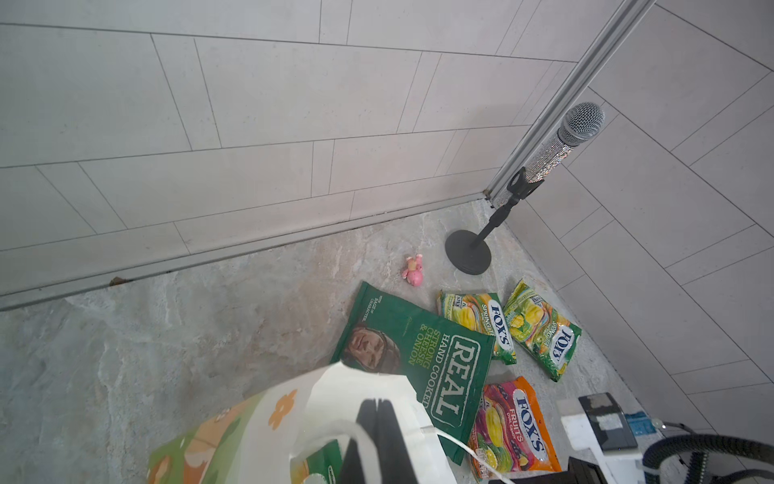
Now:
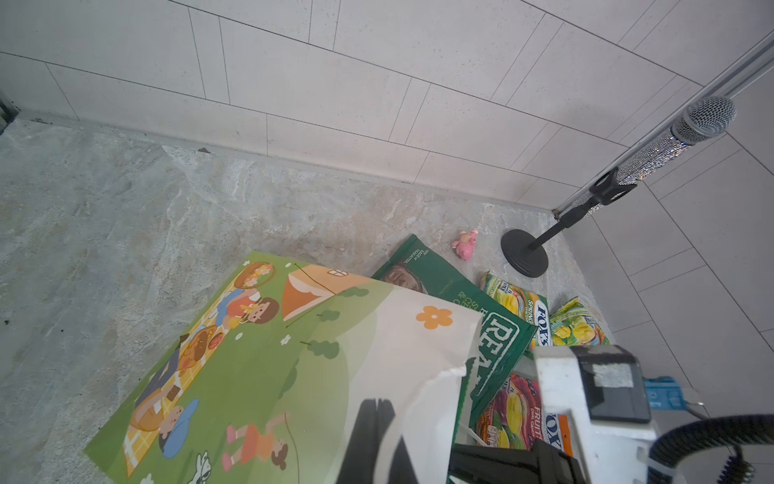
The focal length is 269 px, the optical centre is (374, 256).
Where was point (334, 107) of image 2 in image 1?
[244, 191]
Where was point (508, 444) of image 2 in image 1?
[495, 460]
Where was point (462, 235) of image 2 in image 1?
[409, 262]
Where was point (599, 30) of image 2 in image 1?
[475, 50]
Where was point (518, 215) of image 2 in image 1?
[454, 213]
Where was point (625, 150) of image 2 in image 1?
[528, 129]
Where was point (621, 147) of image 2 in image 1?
[524, 126]
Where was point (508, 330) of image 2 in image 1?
[471, 350]
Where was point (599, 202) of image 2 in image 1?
[518, 201]
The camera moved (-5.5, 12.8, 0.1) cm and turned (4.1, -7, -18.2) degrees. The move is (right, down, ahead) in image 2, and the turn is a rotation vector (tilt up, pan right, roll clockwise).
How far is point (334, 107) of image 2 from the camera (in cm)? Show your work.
In image 1: (244, 191)
Lens distortion: small, but non-square pixels can throw off triangulation
Estimated depth ≈ 49.4 cm
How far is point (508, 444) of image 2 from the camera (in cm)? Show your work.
In image 1: (495, 460)
Lens distortion: small, but non-square pixels can throw off triangulation
Estimated depth ≈ 37.5 cm
